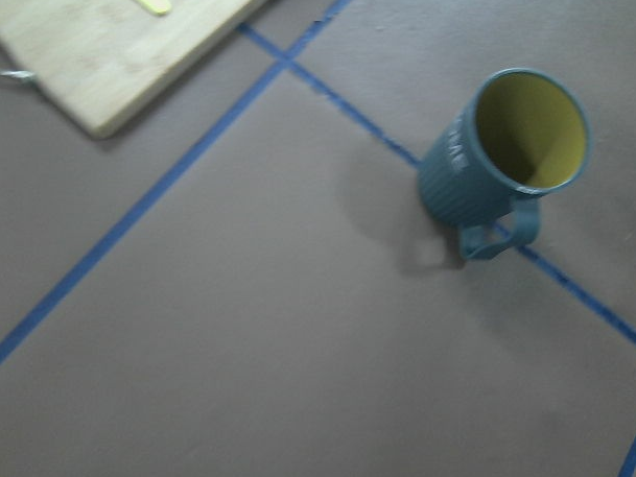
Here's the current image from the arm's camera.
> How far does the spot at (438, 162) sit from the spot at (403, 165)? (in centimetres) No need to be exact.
5
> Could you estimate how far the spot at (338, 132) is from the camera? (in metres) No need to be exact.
0.39
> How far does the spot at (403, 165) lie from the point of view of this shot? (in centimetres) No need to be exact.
39
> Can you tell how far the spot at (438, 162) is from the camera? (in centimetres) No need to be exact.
34
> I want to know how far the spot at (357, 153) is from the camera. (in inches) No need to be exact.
15
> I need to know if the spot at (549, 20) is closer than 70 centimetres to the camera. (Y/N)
Y
